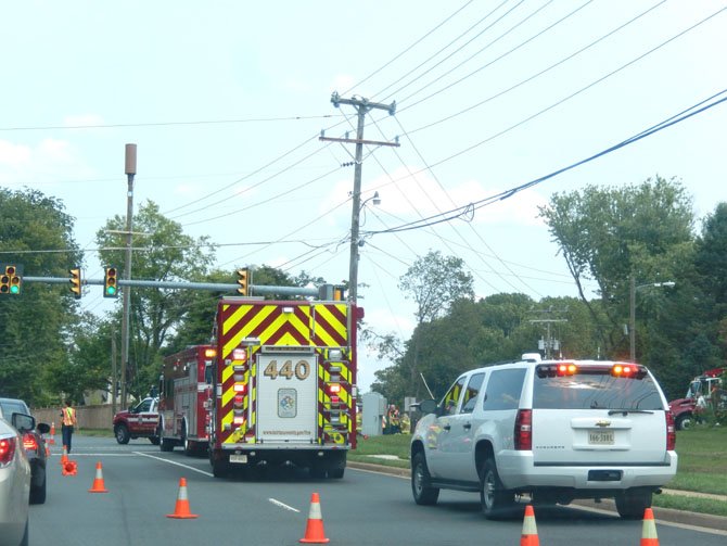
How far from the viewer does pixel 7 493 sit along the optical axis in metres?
9.44

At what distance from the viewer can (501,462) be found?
15375mm

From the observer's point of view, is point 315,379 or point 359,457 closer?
point 315,379

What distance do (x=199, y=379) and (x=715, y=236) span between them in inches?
1674

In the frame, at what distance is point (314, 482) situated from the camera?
24.5 meters

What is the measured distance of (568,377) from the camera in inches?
606

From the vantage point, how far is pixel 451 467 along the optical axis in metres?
17.2

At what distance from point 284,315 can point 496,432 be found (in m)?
9.19

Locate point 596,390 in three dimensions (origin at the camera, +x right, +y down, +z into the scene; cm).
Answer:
(277, 139, 1538)

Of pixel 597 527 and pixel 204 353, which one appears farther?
pixel 204 353

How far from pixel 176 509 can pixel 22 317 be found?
6404cm

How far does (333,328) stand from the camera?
24.6 m

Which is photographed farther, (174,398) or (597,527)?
(174,398)

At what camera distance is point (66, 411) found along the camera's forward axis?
124ft

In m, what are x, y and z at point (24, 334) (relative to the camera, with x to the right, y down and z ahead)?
(-20.45, 3.73, 78.06)

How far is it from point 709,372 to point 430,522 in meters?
48.1

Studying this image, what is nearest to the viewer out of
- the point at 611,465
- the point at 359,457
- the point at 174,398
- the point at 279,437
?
the point at 611,465

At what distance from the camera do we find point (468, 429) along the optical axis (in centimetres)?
1670

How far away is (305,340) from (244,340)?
1.18 meters

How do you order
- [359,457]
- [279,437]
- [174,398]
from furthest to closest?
[174,398] > [359,457] > [279,437]

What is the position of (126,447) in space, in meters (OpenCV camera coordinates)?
(-8.47, 6.24, 46.25)

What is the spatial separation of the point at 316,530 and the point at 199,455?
24442 millimetres

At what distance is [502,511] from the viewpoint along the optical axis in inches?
631
